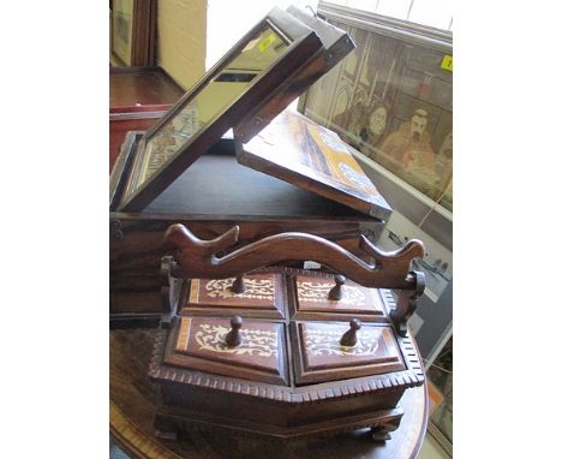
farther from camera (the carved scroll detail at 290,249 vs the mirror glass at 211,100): mirror glass
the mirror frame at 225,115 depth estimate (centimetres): 69.1
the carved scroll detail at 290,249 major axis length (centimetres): 27.2
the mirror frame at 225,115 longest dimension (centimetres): 31.1
